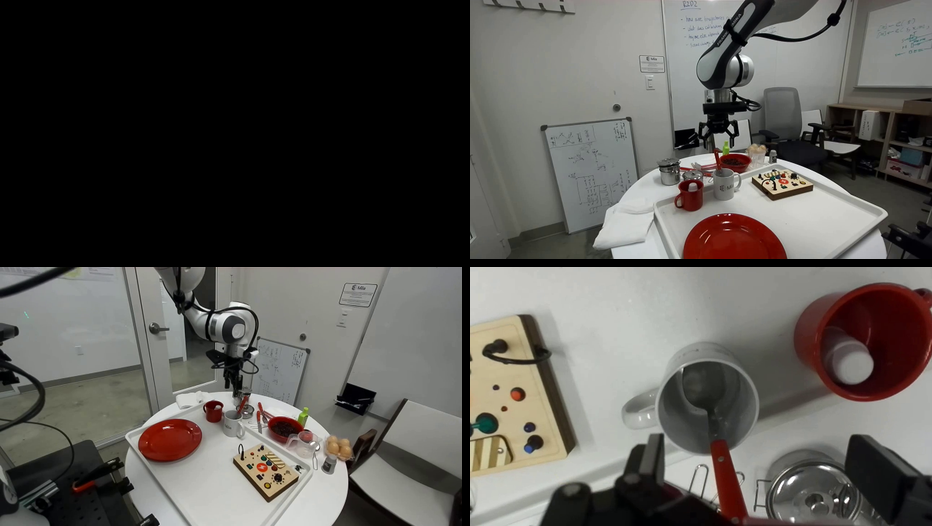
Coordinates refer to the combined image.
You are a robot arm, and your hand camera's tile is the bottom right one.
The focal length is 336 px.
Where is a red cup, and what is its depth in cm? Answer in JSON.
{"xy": [882, 342], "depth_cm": 31.0}
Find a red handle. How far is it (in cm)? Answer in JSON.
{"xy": [726, 479], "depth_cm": 22.8}
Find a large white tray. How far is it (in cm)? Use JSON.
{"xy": [603, 302], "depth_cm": 33.4}
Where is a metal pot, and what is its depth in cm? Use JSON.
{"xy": [814, 497], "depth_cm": 34.1}
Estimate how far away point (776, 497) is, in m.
0.348
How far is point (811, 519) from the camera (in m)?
0.346
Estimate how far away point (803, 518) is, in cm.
34.7
